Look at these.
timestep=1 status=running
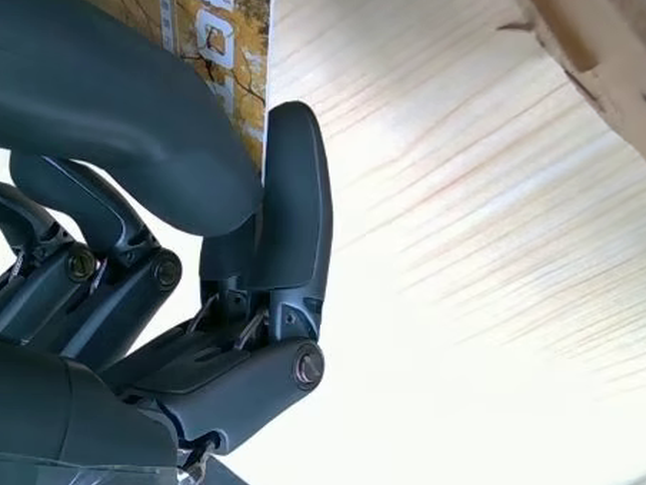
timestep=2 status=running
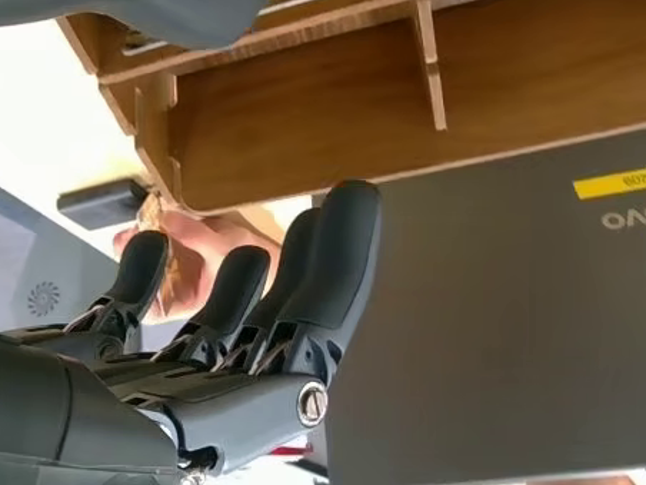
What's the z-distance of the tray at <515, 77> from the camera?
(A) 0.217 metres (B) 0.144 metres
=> (A)
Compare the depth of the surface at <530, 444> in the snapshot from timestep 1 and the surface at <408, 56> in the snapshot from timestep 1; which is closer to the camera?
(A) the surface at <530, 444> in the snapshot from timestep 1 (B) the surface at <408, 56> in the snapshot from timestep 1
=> (B)
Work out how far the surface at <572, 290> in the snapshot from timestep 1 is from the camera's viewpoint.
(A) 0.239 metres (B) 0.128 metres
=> (A)
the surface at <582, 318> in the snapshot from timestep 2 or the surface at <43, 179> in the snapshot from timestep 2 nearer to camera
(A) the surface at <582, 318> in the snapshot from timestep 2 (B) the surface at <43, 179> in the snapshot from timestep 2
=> (A)
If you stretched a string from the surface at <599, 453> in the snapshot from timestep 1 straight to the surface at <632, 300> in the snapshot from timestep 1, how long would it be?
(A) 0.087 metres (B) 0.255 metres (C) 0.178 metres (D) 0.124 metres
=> (A)
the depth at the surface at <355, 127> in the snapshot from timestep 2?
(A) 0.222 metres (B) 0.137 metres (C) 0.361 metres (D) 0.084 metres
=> (A)
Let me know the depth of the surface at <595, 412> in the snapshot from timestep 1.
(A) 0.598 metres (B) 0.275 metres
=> (B)
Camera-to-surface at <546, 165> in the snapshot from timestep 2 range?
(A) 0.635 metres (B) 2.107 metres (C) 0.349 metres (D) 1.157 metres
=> (C)
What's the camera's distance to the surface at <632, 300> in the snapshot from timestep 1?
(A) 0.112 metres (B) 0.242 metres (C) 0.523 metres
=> (B)
